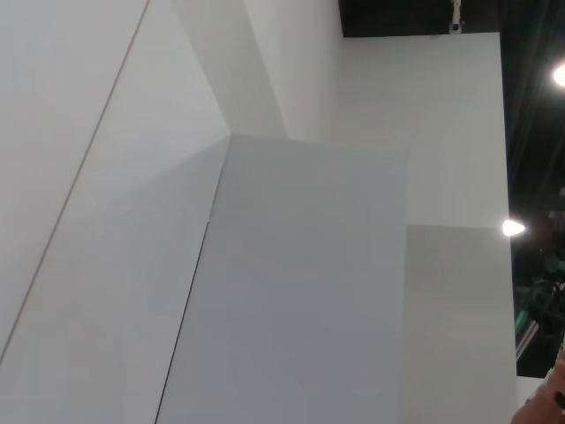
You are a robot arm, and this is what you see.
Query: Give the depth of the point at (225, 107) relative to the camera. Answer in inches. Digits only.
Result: 46.9
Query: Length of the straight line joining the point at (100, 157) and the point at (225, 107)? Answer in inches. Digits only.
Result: 19.6
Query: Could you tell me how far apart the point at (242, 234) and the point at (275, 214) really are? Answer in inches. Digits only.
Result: 3.1
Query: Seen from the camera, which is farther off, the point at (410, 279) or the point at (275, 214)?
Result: point at (410, 279)
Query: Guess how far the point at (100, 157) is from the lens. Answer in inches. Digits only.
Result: 29.1
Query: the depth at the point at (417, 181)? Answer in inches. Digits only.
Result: 88.3
